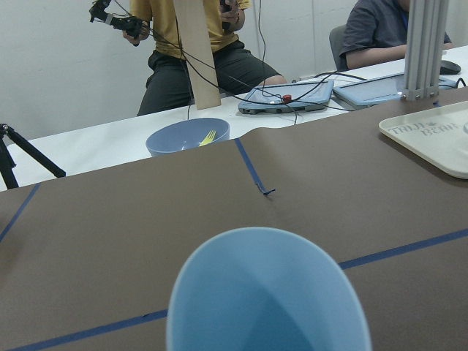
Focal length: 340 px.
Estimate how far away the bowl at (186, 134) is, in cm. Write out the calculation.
Physical size ≈ 19.8 cm
Opposite edges: (145, 144), (229, 125)
Size in the image = sqrt((229 - 145)^2 + (144 - 125)^2) = 86 px
Distance from the camera = focal length * physical size / size in the image = 340 * 19.8 / 86 = 78.3 cm
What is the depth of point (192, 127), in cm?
87.0
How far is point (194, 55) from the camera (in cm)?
118.3
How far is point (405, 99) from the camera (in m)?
0.712
